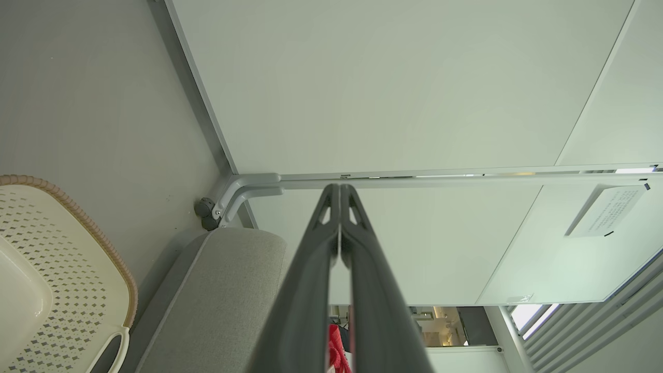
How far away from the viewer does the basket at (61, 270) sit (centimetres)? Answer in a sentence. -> Relative to the camera, the basket at (61, 270) sits at a depth of 38.8 centimetres.
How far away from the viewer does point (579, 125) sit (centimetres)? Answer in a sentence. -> Relative to the camera, point (579, 125) sits at a depth of 76.7 centimetres.
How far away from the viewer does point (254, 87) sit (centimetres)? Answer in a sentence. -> Relative to the camera, point (254, 87) sits at a depth of 75.2 centimetres.
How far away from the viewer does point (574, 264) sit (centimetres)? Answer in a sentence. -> Relative to the camera, point (574, 264) sits at a depth of 122.5 centimetres.
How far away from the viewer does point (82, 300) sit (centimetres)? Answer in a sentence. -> Relative to the camera, point (82, 300) sits at a depth of 40.1 centimetres.
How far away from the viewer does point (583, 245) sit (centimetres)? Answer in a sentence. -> Relative to the camera, point (583, 245) sits at a depth of 113.0 centimetres.
